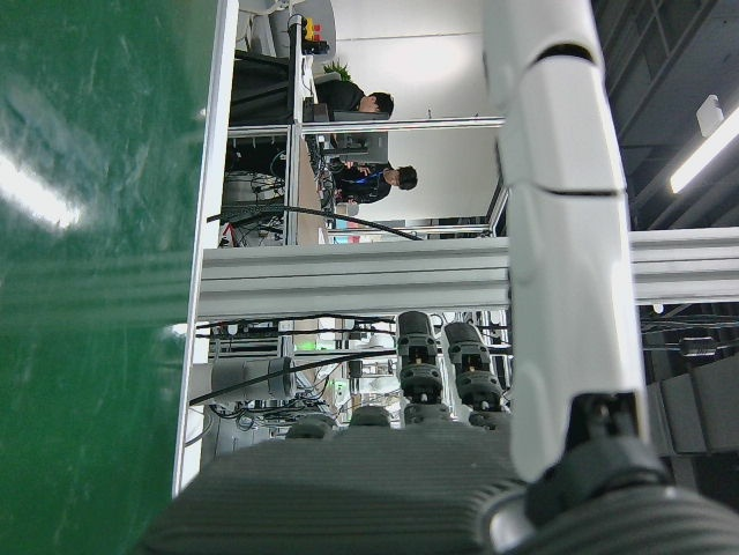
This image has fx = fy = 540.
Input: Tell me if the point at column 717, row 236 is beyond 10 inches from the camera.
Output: yep
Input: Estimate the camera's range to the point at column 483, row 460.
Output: about 10.3 centimeters
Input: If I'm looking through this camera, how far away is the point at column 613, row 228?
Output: about 8.0 centimeters
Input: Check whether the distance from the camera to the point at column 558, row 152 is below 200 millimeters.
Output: yep
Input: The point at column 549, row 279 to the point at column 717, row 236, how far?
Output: about 47.7 centimeters
